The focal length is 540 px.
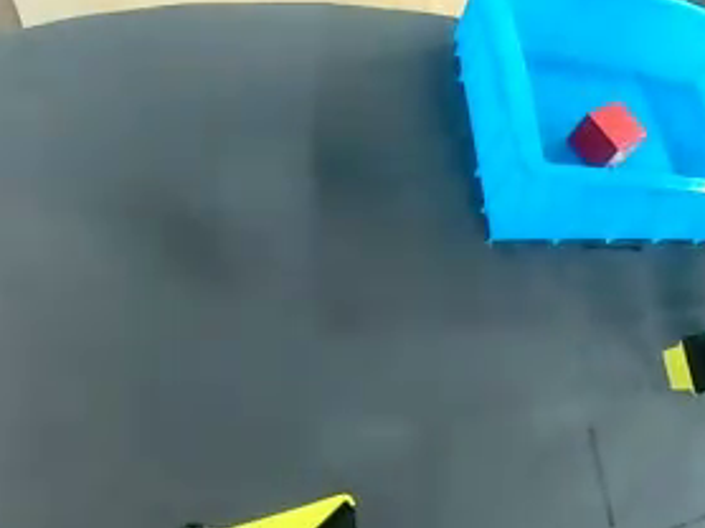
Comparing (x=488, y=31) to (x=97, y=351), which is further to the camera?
(x=488, y=31)

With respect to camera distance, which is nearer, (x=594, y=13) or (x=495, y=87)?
(x=495, y=87)

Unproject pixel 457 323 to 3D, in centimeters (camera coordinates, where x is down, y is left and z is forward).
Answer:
(2.8, -5.0, 24.9)

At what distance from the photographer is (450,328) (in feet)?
0.813

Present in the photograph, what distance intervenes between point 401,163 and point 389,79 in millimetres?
64

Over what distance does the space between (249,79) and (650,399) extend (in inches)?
11.41

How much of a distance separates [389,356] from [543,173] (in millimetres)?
105

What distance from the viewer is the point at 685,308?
0.263 m

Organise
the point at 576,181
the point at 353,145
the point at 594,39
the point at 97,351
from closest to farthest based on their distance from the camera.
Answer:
the point at 576,181 < the point at 97,351 < the point at 353,145 < the point at 594,39

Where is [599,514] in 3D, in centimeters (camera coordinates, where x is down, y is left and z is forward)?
(11.8, -10.9, 21.0)

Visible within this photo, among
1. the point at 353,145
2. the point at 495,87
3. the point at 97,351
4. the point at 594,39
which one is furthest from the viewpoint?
the point at 594,39

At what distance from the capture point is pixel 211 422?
0.726 feet

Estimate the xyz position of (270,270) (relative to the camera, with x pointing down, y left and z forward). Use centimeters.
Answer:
(0.2, 4.0, 25.4)

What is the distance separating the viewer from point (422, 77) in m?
0.317

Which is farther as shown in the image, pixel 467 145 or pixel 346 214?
pixel 467 145

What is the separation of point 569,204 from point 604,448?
0.120 metres

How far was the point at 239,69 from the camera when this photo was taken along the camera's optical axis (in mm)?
308

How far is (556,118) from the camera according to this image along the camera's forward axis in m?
0.307

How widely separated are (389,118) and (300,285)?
0.369 feet

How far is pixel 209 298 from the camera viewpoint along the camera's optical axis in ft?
0.807

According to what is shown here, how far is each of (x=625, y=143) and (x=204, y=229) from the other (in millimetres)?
231

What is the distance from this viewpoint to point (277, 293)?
24.9cm

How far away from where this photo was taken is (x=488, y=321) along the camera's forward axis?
0.251m
